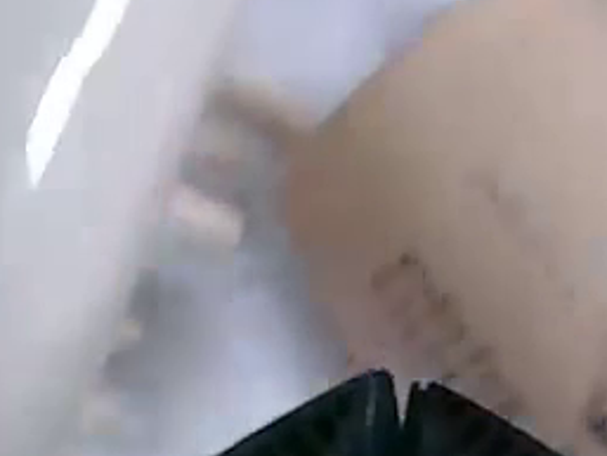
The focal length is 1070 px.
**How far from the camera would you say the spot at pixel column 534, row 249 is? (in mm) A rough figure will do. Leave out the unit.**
124

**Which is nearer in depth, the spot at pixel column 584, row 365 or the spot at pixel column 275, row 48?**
spot at pixel column 584, row 365

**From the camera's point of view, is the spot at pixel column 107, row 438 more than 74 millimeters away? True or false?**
true

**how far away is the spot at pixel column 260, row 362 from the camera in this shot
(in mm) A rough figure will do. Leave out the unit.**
166

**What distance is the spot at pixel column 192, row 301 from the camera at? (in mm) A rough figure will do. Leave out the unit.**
165

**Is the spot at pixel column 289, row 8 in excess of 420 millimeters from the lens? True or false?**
false

